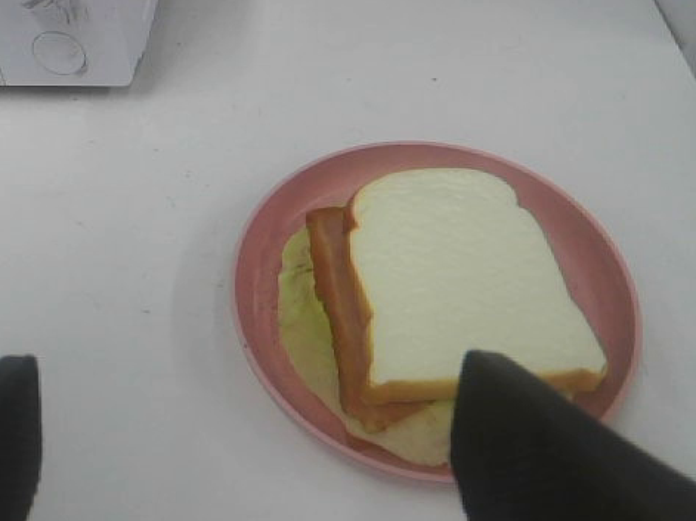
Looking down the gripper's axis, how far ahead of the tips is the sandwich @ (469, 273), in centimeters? about 23 centimeters
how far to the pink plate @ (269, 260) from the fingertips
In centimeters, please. about 31 centimeters
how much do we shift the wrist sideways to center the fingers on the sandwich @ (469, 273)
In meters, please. right by 0.11 meters
